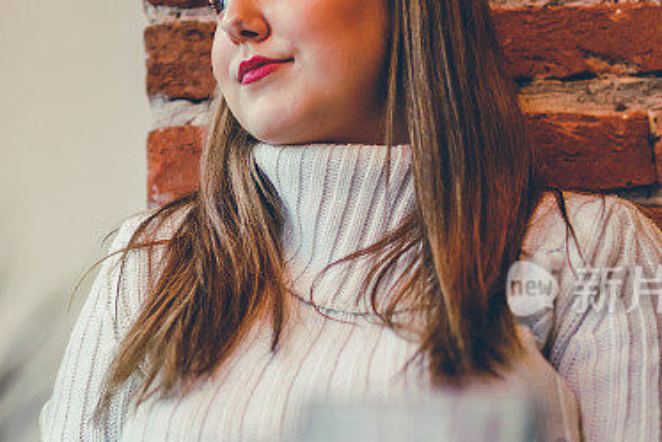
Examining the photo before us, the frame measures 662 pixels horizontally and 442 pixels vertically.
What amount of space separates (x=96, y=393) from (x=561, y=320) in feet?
1.48

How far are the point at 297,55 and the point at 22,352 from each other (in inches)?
33.5

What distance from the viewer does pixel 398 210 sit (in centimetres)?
122

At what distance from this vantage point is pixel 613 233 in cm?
115

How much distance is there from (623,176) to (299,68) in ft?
1.21

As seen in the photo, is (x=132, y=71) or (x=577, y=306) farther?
(x=132, y=71)

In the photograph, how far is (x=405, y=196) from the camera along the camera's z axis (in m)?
1.23

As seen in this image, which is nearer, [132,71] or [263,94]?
[263,94]

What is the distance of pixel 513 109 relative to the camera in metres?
1.25

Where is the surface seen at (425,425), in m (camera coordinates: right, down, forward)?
(0.03, 0.07, 0.38)

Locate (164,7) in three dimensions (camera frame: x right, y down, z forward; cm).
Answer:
(-20, -26, 142)

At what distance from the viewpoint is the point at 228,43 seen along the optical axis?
4.01ft

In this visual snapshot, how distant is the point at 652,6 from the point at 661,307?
0.38 meters

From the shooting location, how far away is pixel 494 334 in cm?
106

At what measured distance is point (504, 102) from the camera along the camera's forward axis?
4.10 ft

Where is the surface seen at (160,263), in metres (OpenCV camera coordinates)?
(-0.18, 0.04, 1.24)

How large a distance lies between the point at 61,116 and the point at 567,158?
0.64 metres

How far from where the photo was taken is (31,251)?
1.49 m

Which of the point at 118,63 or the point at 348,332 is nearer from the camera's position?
the point at 348,332

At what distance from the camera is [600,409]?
3.45 ft

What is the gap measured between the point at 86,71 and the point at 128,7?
0.10 metres
